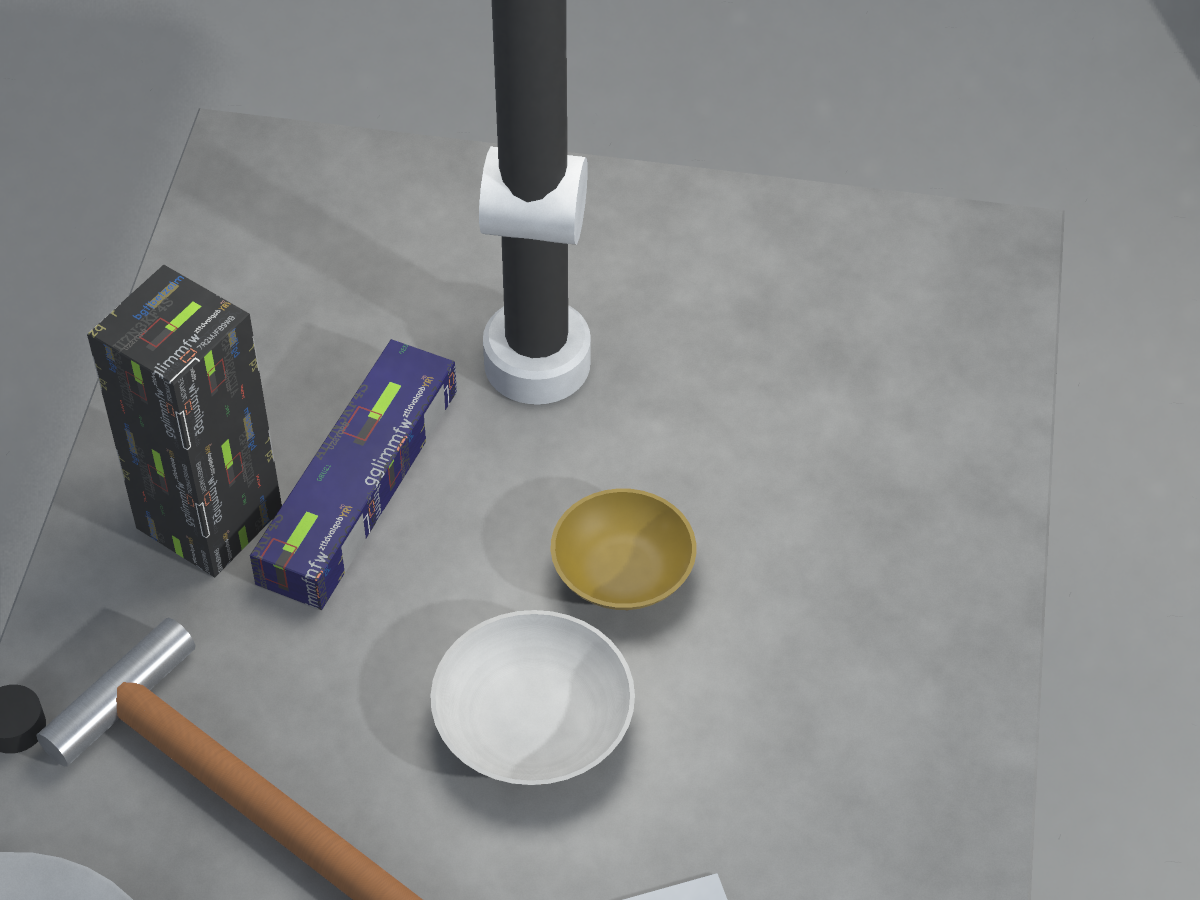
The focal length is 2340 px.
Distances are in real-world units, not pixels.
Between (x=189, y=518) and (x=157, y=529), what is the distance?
5.3 cm

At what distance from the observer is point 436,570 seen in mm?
1533

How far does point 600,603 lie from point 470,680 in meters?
0.096

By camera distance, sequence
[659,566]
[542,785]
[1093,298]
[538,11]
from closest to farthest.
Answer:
[538,11]
[542,785]
[659,566]
[1093,298]

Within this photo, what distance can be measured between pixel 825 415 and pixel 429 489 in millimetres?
278

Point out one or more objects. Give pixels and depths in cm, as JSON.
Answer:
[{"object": "bowl", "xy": [623, 548], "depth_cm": 154.0}, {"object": "hammer", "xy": [208, 761], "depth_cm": 141.5}]

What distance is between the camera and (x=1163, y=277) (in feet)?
8.827

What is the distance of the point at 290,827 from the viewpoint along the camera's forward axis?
1.389 metres

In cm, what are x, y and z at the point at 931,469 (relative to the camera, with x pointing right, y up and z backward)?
(22.5, -1.3, -158.7)

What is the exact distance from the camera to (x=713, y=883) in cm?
139.2

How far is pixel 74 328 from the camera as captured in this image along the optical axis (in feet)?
8.628

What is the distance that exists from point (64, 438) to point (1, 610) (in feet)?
0.742

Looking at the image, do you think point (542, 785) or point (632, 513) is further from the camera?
point (632, 513)

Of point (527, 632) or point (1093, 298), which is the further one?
point (1093, 298)

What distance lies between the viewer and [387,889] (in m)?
1.363

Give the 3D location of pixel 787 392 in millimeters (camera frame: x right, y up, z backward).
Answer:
(130, 40, -1627)

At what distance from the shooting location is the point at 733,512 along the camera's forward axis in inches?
61.55

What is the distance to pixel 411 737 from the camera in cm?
145.5
